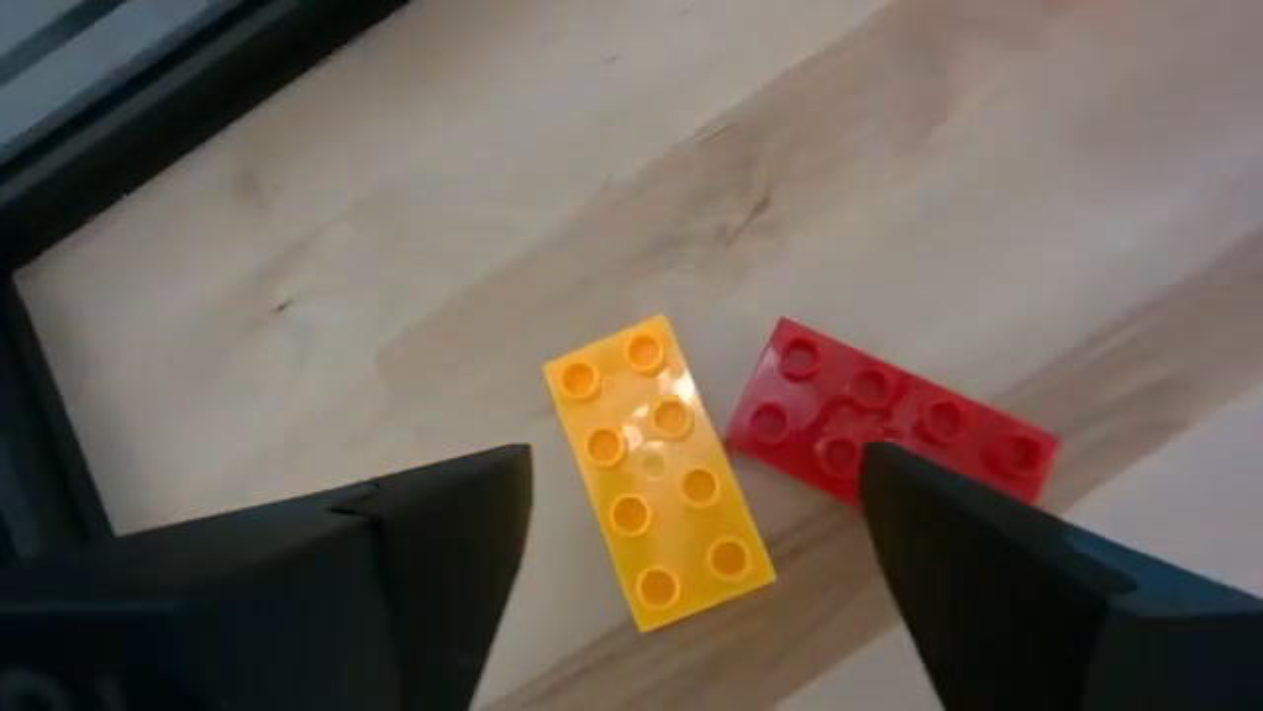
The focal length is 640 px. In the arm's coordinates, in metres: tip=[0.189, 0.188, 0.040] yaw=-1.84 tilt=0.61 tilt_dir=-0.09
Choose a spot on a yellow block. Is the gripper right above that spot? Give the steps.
Yellow block: at (658, 471)
Where the gripper would land: (703, 484)
Gap right in the picture ≈ -0.009 m
Gap up in the picture ≈ 0.003 m
Picture right, in the arm's axes = (cos(yaw), sin(yaw)) = (cos(-1.84), sin(-1.84)) = (-0.266, -0.964)
Picture up, in the arm's axes = (-sin(yaw), cos(yaw)) = (0.964, -0.266)
Move = gap right × picture right + gap up × picture up = -0.009 × (-0.266, -0.964) + 0.003 × (0.964, -0.266) = (0.005, 0.008) m
New position = tip + move = (0.189, 0.188) + (0.005, 0.008) = (0.194, 0.196) m
Length of the move = √(0.005² + 0.008²) = 0.009 m
Lined up (within 0.02 m)? 0.009 < 0.02, so yes
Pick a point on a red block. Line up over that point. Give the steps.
Red block: at (891, 411)
Where the gripper would land: (703, 484)
Gap right in the picture ≈ 0.043 m
Gap up in the picture ≈ 0.015 m
Picture right, in the arm's axes = (cos(yaw), sin(yaw)) = (cos(-1.84), sin(-1.84)) = (-0.266, -0.964)
Picture up, in the arm's axes = (-sin(yaw), cos(yaw)) = (0.964, -0.266)
Move = gap right × picture right + gap up × picture up = 0.043 × (-0.266, -0.964) + 0.015 × (0.964, -0.266) = (0.003, -0.045) m
New position = tip + move = (0.189, 0.188) + (0.003, -0.045) = (0.192, 0.143) m
Length of the move = √(0.003² + (-0.045)²) = 0.045 m
Lined up already (within 0.02 m)? 0.045 ≥ 0.02, so no
